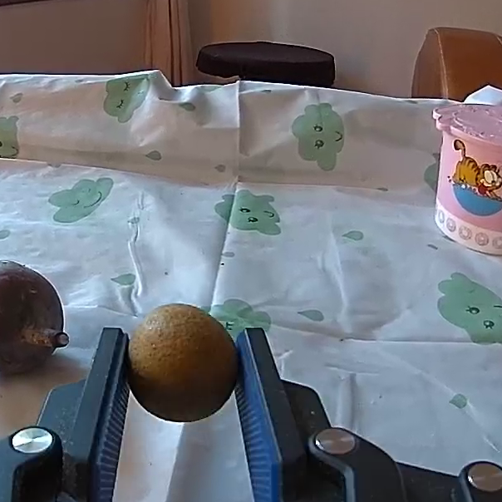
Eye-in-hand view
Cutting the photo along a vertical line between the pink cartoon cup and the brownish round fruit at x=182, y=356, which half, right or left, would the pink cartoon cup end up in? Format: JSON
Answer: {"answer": "right"}
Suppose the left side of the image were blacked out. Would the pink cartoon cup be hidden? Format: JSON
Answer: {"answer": "no"}
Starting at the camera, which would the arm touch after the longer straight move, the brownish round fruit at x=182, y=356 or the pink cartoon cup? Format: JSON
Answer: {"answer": "the pink cartoon cup"}
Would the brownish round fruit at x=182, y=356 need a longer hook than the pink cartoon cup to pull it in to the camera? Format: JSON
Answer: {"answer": "no"}
